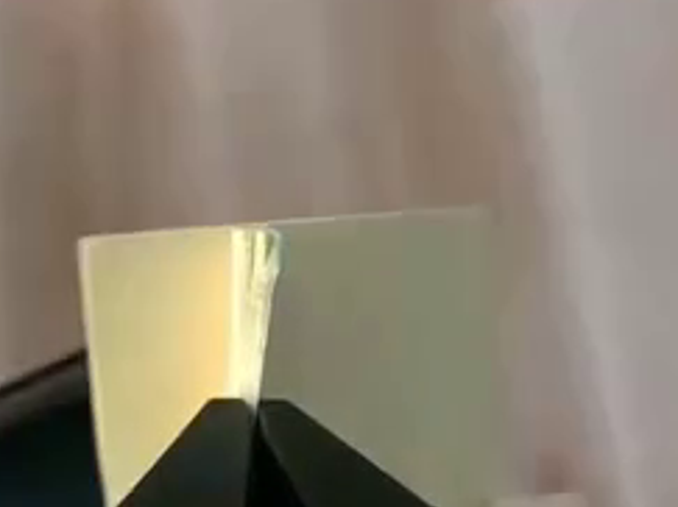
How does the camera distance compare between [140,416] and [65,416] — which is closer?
[140,416]

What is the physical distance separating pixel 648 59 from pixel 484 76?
44 mm

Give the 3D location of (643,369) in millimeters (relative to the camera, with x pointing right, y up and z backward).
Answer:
(77, -30, -249)

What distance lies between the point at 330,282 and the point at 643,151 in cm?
16.8

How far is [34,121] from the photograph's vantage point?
283 millimetres

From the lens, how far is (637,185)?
0.856ft

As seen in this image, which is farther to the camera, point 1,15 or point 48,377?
point 1,15

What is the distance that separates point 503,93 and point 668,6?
0.050 meters

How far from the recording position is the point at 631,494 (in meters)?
0.242

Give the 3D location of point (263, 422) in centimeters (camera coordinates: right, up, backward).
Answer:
(-0.8, -1.8, -9.5)

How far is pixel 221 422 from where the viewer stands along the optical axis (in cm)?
9.4

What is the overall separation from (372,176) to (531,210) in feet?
0.146

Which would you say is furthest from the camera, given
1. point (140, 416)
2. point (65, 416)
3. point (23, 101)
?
point (23, 101)

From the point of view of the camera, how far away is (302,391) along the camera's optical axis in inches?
4.62

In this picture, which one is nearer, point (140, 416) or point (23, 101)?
point (140, 416)

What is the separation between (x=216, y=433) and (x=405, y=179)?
7.22 inches

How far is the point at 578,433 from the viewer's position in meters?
0.247

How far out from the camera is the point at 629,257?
0.842 feet

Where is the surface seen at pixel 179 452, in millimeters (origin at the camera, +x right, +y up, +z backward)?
(-15, -19, -85)

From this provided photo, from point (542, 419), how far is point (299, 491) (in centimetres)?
18.0

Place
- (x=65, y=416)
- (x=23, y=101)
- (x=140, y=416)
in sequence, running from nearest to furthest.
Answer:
1. (x=140, y=416)
2. (x=65, y=416)
3. (x=23, y=101)

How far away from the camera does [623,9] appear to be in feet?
0.897

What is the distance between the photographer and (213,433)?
0.297 ft
